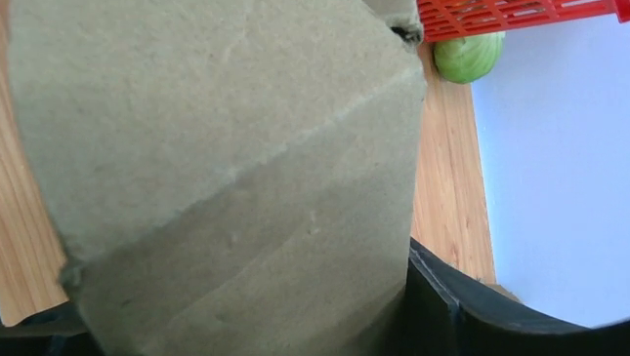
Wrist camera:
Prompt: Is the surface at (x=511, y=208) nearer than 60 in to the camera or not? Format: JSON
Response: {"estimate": true}

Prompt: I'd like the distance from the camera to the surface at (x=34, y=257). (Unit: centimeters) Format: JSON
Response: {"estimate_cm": 22.6}

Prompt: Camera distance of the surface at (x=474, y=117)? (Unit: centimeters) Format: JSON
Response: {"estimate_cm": 73.5}

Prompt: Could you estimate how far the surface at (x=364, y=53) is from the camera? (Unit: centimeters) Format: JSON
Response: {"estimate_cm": 7.0}

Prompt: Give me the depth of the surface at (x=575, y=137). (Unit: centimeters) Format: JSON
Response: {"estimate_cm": 66.5}

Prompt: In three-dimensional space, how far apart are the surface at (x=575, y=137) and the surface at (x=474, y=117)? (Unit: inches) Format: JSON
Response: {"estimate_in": 6.0}

